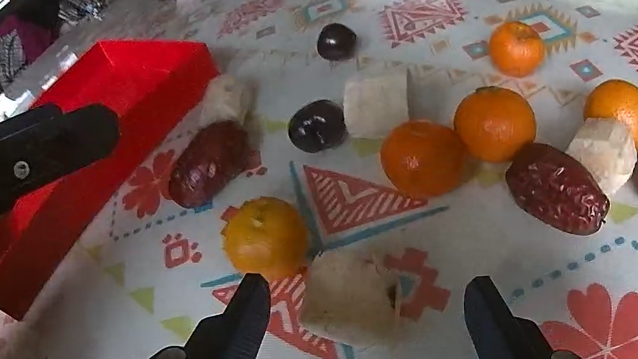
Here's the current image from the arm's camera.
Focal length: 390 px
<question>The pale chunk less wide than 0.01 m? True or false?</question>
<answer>false</answer>
